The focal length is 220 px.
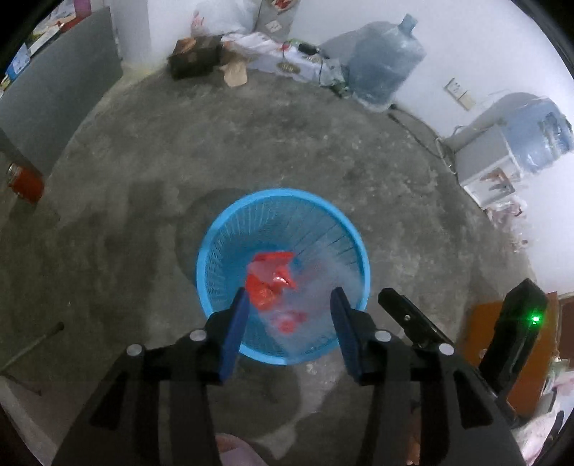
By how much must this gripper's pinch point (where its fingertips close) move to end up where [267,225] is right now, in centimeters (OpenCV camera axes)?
(-3.7, -6.5, 28.7)

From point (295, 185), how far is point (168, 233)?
35.4 centimetres

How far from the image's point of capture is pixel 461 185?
84.9cm

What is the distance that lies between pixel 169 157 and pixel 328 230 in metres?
0.479

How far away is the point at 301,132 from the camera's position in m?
0.656

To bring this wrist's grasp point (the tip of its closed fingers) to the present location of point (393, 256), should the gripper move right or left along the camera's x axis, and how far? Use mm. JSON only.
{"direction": "right", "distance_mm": 322}

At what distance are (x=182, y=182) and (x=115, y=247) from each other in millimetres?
246

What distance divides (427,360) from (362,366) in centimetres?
3.1

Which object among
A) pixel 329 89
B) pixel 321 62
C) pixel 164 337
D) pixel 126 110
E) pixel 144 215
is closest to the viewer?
pixel 164 337

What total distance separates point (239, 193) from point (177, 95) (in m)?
0.475

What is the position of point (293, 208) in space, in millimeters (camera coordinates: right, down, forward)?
(10, -55, 370)

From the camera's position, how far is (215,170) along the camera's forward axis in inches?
21.73

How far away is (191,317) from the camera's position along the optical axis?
0.446m

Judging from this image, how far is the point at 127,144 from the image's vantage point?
50.5cm

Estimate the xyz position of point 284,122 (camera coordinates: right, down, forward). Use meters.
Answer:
(-0.010, -0.389, 0.652)

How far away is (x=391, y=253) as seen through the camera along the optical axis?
621mm

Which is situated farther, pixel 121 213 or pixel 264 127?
pixel 264 127

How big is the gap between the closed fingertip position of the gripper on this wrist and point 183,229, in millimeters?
445

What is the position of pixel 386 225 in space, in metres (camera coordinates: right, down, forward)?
(0.308, -0.048, 0.641)

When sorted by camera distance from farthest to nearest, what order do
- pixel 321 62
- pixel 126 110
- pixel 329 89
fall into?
pixel 329 89
pixel 321 62
pixel 126 110

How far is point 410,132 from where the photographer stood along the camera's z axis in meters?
0.837

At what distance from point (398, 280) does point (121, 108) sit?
3.674ft

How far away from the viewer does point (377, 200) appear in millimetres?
658

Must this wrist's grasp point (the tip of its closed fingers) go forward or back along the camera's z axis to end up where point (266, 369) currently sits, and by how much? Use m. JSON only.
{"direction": "forward", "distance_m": 0.324}

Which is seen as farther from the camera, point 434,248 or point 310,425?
point 434,248

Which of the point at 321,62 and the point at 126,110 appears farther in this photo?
the point at 321,62

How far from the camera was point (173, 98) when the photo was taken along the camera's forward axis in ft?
1.909
